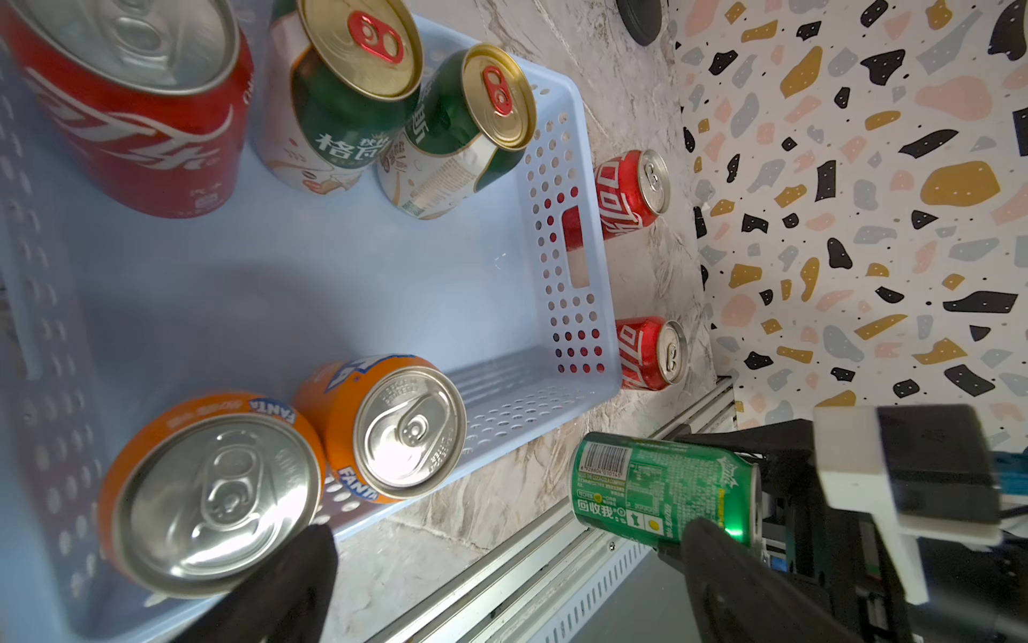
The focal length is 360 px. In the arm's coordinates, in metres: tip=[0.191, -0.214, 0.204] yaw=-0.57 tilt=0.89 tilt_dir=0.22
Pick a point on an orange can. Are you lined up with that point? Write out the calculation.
Orange can: at (212, 487)
Where the gripper would land if it went straight down: (391, 481)
Error right in the image: about -0.059 m
Error up in the image: about 0.007 m
Image right, in the arm's axes = (cos(yaw), sin(yaw)) = (cos(-0.57), sin(-0.57)) = (0.842, -0.540)
Image up, in the arm's axes = (-sin(yaw), cos(yaw)) = (0.540, 0.842)
Move = error right * image right + error up * image up = -0.059 * (0.842, -0.540) + 0.007 * (0.540, 0.842) = (-0.046, 0.038) m
Target = tip + move = (0.191, -0.214) + (-0.046, 0.038) = (0.145, -0.176) m
Distance to move = sqrt((-0.046)^2 + 0.038^2) = 0.060 m
Lined up (within 0.02 m)? 0.060 >= 0.02, so no
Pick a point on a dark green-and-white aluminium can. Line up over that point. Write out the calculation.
Dark green-and-white aluminium can: at (466, 137)
Where the gripper would land if it went straight down: (391, 481)
Error right in the image: about 0.036 m
Error up in the image: about 0.160 m
Image right, in the arm's axes = (cos(yaw), sin(yaw)) = (cos(-0.57), sin(-0.57)) = (0.842, -0.540)
Image up, in the arm's axes = (-sin(yaw), cos(yaw)) = (0.540, 0.842)
Move = error right * image right + error up * image up = 0.036 * (0.842, -0.540) + 0.160 * (0.540, 0.842) = (0.117, 0.115) m
Target = tip + move = (0.191, -0.214) + (0.117, 0.115) = (0.308, -0.099) m
Distance to move = sqrt(0.117^2 + 0.115^2) = 0.164 m
Lined up before moving (within 0.02 m)? 0.164 >= 0.02, so no
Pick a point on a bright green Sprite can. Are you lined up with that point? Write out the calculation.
Bright green Sprite can: at (644, 485)
Where the gripper would land if it went straight down: (391, 481)
Error right in the image: about 0.146 m
Error up in the image: about -0.022 m
Image right, in the arm's axes = (cos(yaw), sin(yaw)) = (cos(-0.57), sin(-0.57)) = (0.842, -0.540)
Image up, in the arm's axes = (-sin(yaw), cos(yaw)) = (0.540, 0.842)
Move = error right * image right + error up * image up = 0.146 * (0.842, -0.540) + (-0.022) * (0.540, 0.842) = (0.111, -0.097) m
Target = tip + move = (0.191, -0.214) + (0.111, -0.097) = (0.302, -0.311) m
Distance to move = sqrt(0.111^2 + (-0.097)^2) = 0.147 m
Lined up (within 0.02 m)? 0.147 >= 0.02, so no
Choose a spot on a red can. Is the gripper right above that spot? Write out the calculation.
Red can: at (651, 338)
Where the gripper would land if it went straight down: (391, 481)
Error right in the image: about 0.230 m
Error up in the image: about 0.070 m
Image right, in the arm's axes = (cos(yaw), sin(yaw)) = (cos(-0.57), sin(-0.57)) = (0.842, -0.540)
Image up, in the arm's axes = (-sin(yaw), cos(yaw)) = (0.540, 0.842)
Move = error right * image right + error up * image up = 0.230 * (0.842, -0.540) + 0.070 * (0.540, 0.842) = (0.231, -0.065) m
Target = tip + move = (0.191, -0.214) + (0.231, -0.065) = (0.422, -0.279) m
Distance to move = sqrt(0.231^2 + (-0.065)^2) = 0.240 m
Lined up (within 0.02 m)? 0.240 >= 0.02, so no
